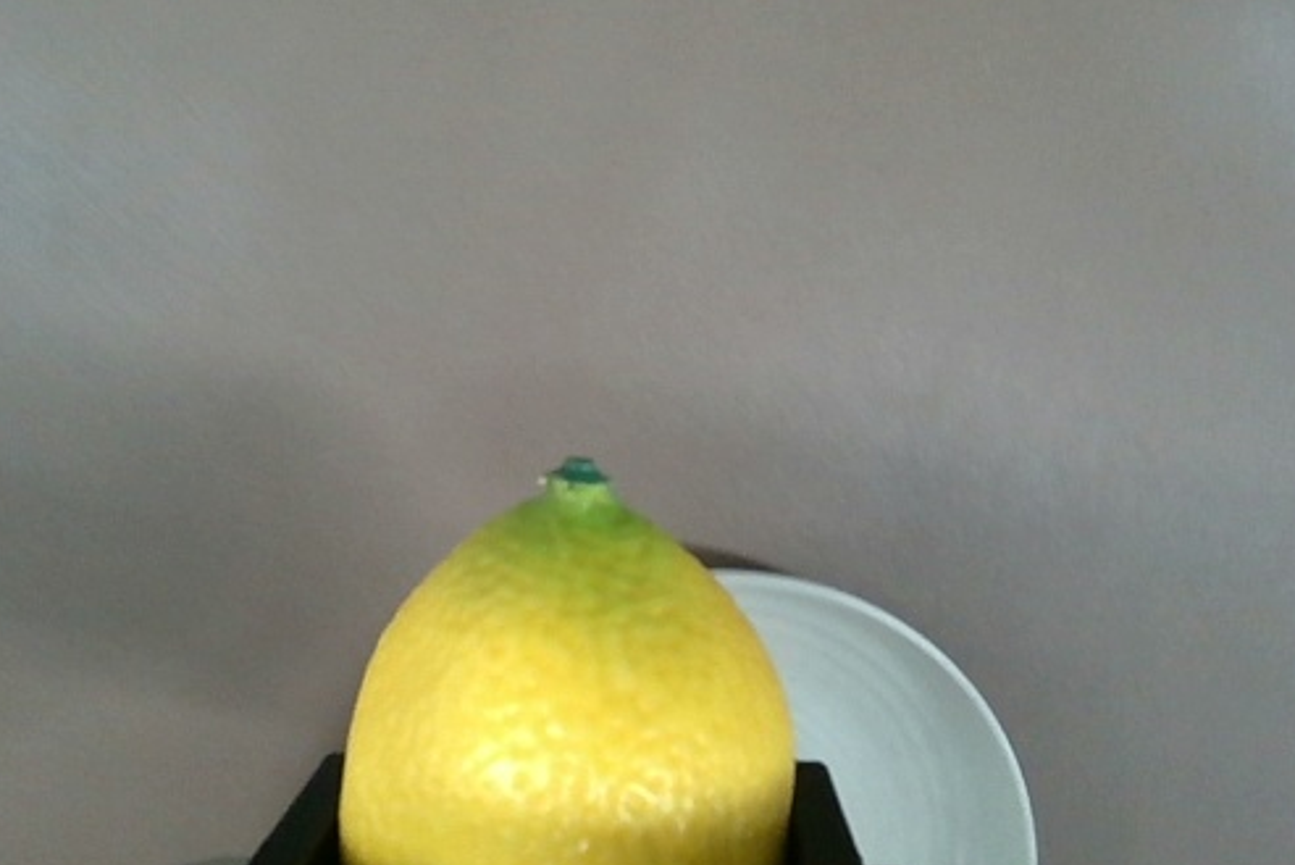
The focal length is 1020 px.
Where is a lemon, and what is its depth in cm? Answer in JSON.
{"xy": [568, 753], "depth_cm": 11.4}
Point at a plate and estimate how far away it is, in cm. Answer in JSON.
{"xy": [920, 755], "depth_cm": 29.2}
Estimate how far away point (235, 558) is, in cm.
26.8
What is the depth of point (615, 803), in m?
0.113
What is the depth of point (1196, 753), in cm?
32.8
